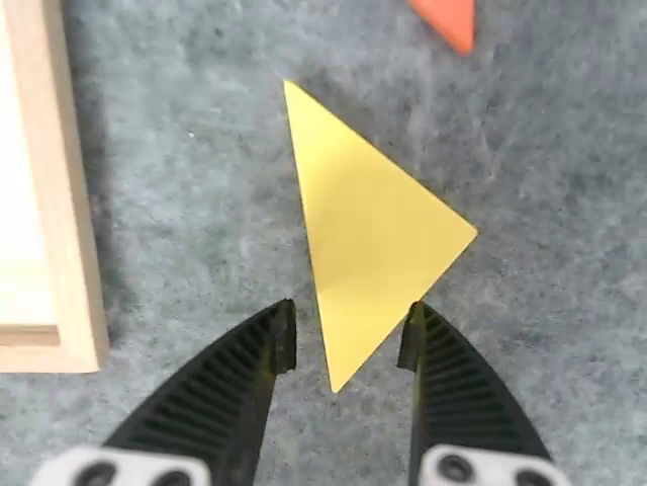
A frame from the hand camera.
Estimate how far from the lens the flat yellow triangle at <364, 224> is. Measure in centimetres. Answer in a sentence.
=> Looking through the camera, the flat yellow triangle at <364, 224> is about 13.6 centimetres away.
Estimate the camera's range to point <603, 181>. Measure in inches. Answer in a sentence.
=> From the viewpoint of this photo, point <603, 181> is 5.5 inches away.
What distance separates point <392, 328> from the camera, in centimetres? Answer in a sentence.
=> Along the camera's viewing axis, point <392, 328> is 14.6 centimetres out.
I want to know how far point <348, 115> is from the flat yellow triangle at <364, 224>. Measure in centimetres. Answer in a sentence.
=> The Euclidean distance from point <348, 115> to the flat yellow triangle at <364, 224> measures 3.2 centimetres.
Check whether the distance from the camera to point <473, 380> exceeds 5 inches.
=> No
